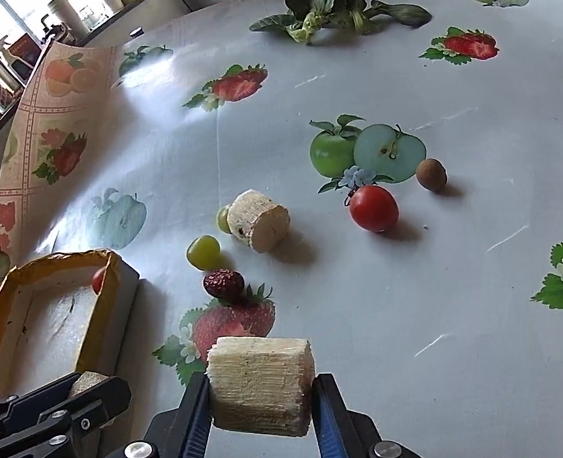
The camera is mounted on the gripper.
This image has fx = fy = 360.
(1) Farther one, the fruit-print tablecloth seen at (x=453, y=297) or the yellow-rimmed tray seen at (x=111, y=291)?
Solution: The yellow-rimmed tray is the farther one.
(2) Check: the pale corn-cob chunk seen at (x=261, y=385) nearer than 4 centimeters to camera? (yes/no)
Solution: no
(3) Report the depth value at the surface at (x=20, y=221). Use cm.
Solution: 40.4 centimeters.
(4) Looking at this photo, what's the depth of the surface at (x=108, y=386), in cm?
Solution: Estimated at 14.7 centimeters.
